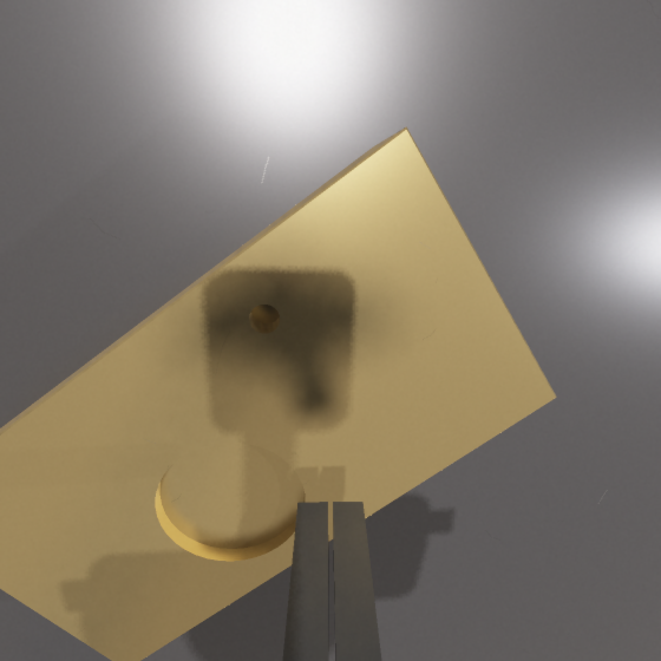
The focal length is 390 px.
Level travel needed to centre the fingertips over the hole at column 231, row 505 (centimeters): 3.2 cm
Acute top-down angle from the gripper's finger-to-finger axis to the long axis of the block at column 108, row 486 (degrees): 35 deg
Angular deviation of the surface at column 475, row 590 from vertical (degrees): 90 deg
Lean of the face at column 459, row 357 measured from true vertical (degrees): 90 deg
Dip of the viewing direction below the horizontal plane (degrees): 70 deg
